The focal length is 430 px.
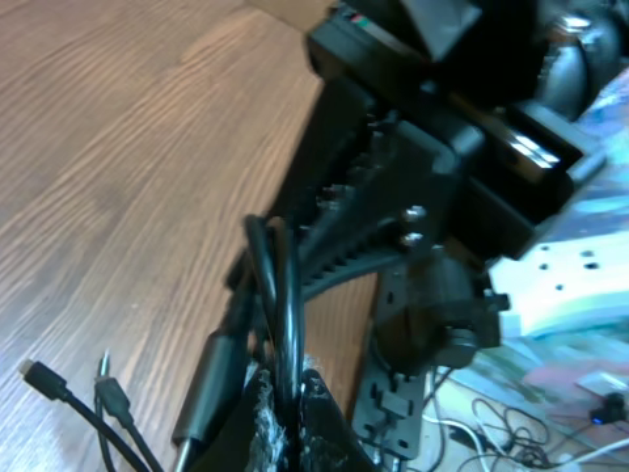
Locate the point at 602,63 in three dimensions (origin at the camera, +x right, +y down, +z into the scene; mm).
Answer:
(98, -59, 148)

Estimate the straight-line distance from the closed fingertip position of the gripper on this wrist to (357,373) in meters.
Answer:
0.361

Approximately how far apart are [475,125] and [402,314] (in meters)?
0.282

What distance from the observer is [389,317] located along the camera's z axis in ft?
1.386

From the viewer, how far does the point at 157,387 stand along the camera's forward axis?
357mm

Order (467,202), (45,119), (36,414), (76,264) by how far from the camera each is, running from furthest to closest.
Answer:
1. (45,119)
2. (76,264)
3. (36,414)
4. (467,202)

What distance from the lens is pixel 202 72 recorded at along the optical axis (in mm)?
614

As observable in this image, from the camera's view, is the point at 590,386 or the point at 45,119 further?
the point at 590,386

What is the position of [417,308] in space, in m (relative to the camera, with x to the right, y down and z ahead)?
(0.082, 0.058, 0.344)

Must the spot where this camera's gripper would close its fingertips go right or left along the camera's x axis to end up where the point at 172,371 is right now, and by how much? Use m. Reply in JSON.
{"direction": "left", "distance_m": 0.120}

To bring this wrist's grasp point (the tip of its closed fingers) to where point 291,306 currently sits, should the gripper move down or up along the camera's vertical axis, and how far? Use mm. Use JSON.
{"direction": "up", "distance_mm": 18}

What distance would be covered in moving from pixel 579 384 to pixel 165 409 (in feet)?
4.771

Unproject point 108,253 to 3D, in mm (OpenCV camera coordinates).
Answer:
(-201, 17, 404)

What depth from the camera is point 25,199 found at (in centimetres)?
40.1

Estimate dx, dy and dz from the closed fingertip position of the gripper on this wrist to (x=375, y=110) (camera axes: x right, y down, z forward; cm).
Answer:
(2.4, -7.3, 3.8)

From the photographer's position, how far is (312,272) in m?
0.148

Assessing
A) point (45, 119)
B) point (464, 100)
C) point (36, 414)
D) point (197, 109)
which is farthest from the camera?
point (197, 109)

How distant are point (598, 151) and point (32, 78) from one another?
577 mm

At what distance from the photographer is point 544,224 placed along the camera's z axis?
0.142 meters

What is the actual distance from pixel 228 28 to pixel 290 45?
0.111m

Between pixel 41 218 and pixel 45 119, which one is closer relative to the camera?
pixel 41 218

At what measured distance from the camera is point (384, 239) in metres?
0.153

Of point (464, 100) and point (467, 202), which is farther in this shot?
point (467, 202)

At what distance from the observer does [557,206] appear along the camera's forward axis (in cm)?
12.8

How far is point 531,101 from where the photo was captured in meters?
0.129

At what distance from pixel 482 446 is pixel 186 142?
141.9cm

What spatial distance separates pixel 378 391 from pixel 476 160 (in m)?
0.323
